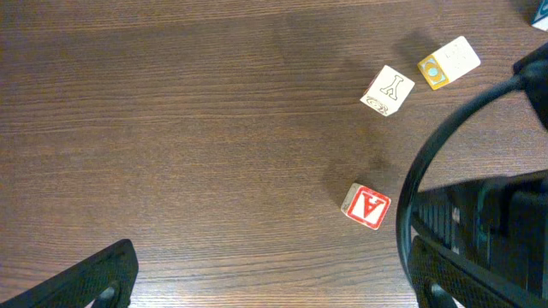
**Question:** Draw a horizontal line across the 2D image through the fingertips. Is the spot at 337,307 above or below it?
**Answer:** below

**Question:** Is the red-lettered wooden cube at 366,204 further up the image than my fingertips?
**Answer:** yes

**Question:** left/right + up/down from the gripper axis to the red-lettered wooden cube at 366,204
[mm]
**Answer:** 79 millimeters right, 71 millimeters down

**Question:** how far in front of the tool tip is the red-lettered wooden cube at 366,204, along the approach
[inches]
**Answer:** 5.0 inches

